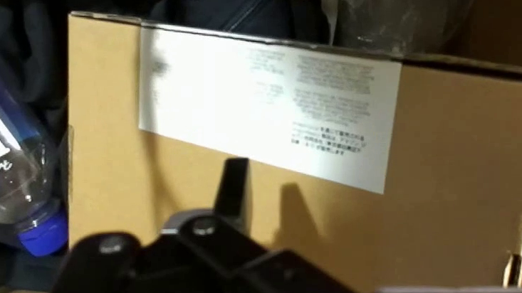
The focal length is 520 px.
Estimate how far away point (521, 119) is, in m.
0.167
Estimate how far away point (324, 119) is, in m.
0.196
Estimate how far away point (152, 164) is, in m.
0.236
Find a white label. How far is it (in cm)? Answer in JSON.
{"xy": [283, 105], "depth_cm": 20.2}
